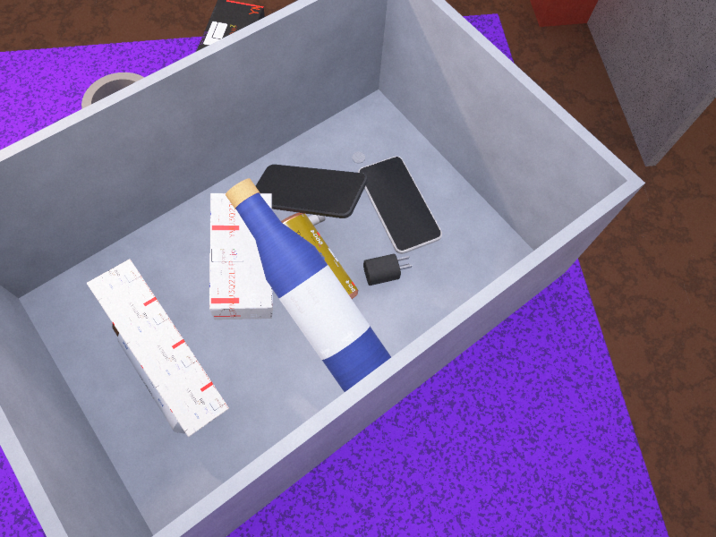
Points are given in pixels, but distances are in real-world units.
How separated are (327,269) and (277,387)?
19.5 centimetres

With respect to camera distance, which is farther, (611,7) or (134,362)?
(611,7)

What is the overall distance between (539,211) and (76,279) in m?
0.59

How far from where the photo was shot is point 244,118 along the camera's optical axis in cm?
73.8

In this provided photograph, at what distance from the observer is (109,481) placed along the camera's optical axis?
0.60 m

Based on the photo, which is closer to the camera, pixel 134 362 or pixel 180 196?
pixel 134 362

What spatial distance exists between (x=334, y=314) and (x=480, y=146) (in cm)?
32.9

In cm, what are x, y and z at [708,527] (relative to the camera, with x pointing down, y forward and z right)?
(64.4, 144.2, 87.1)

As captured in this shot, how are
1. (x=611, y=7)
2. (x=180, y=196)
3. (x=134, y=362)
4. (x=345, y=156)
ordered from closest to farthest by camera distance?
1. (x=134, y=362)
2. (x=180, y=196)
3. (x=345, y=156)
4. (x=611, y=7)

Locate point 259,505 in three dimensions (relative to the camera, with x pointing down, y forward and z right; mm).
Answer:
(244, 598, -102)

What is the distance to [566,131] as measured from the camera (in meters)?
0.60

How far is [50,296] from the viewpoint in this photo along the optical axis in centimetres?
73.0

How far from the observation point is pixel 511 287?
0.54m

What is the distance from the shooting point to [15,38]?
2007mm

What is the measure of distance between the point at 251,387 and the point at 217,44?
1.283ft

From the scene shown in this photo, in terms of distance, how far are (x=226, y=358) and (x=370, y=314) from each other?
18.5cm

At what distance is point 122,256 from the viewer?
0.76 m

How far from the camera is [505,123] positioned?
68.0 cm

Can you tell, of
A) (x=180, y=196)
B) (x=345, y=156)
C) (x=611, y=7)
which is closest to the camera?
(x=180, y=196)

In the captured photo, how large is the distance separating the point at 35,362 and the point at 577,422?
618mm

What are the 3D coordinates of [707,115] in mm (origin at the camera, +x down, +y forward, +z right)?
(-520, 1978, 1192)

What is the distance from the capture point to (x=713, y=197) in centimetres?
184.3
